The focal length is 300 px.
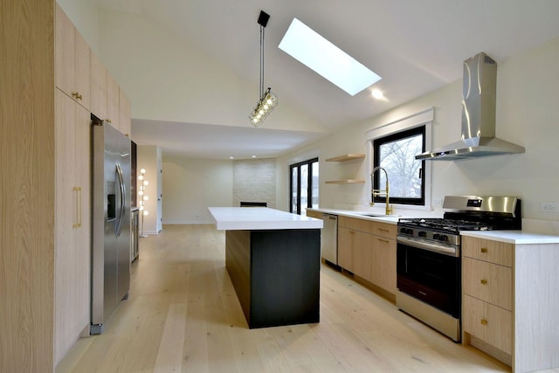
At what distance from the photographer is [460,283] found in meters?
2.33

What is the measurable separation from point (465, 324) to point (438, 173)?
1574 millimetres

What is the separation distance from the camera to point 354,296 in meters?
3.37

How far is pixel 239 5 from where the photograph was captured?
12.1 ft

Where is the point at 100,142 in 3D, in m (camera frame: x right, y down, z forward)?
(-1.42, -0.35, 2.41)

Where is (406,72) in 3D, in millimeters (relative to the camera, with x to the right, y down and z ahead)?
(1395, -1256, 3338)

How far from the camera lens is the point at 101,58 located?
15.1 feet

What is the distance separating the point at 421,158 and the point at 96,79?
2955 millimetres

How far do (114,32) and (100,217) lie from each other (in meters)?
3.58

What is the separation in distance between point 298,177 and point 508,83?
19.8 feet

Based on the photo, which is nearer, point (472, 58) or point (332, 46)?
point (472, 58)

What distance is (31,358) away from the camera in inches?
70.1

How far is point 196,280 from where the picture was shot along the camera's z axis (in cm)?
387

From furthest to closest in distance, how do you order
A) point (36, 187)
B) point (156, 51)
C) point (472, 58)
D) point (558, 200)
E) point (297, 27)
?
point (156, 51) → point (297, 27) → point (472, 58) → point (558, 200) → point (36, 187)

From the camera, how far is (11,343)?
5.77ft

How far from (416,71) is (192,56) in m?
3.47

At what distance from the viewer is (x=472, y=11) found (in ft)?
7.77

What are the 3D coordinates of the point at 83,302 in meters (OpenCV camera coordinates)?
(-1.45, 0.86, 2.25)

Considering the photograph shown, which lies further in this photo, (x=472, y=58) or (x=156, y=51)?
(x=156, y=51)

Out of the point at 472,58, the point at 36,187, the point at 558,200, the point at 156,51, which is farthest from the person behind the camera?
the point at 156,51

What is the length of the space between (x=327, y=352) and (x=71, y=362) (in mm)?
1744

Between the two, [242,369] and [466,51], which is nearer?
[242,369]

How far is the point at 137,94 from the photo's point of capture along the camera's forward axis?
4703mm
